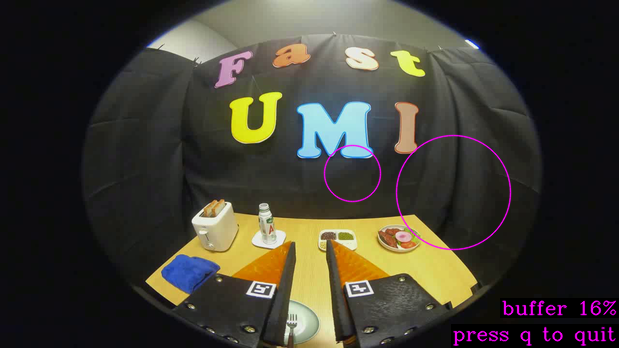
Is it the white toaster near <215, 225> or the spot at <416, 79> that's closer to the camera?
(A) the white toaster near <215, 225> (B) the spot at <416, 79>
(A)
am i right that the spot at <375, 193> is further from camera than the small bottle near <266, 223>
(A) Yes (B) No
(A)
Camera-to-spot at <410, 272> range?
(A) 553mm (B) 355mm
(B)
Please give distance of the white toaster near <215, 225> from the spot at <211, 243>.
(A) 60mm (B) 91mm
(B)
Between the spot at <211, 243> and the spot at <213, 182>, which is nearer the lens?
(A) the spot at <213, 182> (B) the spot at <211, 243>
(B)
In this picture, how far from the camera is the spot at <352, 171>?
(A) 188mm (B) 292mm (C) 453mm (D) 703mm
(D)
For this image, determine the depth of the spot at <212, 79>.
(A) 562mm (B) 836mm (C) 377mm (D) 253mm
(A)
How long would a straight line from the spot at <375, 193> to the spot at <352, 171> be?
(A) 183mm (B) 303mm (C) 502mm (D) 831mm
(A)
